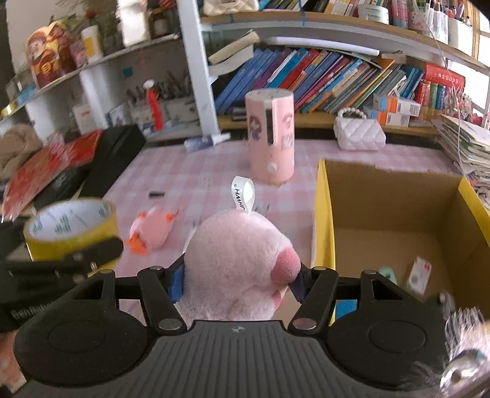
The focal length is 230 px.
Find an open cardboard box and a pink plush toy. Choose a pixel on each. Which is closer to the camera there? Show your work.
Open cardboard box: at (394, 215), depth ≈ 28.0 cm
Pink plush toy: at (239, 260), depth ≈ 10.2 cm
Comparison: 10.2 < 28.0
Closer to the camera: pink plush toy
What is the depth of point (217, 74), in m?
0.512
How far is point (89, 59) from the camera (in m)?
0.506
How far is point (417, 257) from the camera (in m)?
0.238
